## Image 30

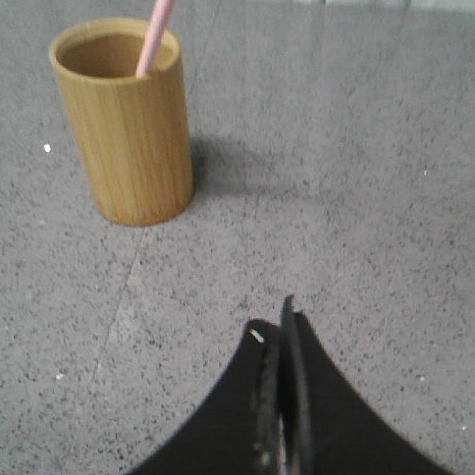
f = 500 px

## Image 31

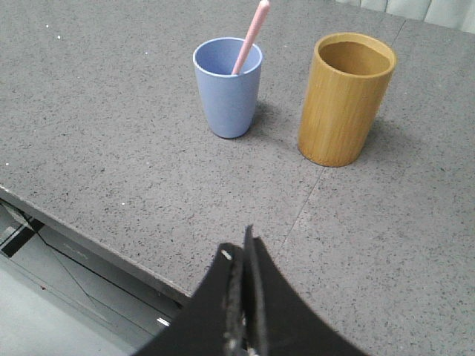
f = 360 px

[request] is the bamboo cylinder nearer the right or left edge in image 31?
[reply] right
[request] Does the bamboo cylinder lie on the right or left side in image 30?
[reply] left
